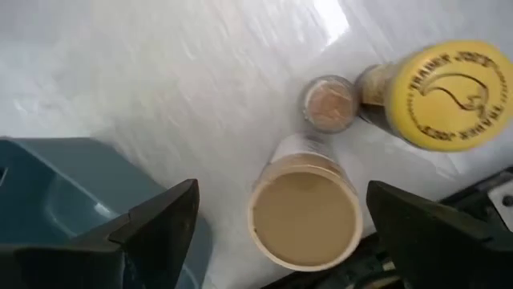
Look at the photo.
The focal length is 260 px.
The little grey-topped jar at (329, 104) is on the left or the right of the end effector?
Right
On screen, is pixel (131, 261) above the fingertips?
No
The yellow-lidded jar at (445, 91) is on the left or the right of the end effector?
Right
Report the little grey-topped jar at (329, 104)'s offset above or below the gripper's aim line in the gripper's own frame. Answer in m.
Up by 0.021 metres
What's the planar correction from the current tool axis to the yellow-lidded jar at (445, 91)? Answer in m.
Right by 0.069 metres, then up by 0.038 metres
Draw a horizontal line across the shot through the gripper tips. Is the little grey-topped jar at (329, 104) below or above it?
Above
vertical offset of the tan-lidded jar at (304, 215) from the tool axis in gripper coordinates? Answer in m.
Down by 0.028 metres
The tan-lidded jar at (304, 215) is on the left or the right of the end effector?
Right
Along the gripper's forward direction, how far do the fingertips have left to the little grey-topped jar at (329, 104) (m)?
0.073 metres
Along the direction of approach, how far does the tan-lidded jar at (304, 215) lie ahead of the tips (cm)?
2.1 centimetres
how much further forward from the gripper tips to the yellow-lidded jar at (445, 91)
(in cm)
1.6 centimetres
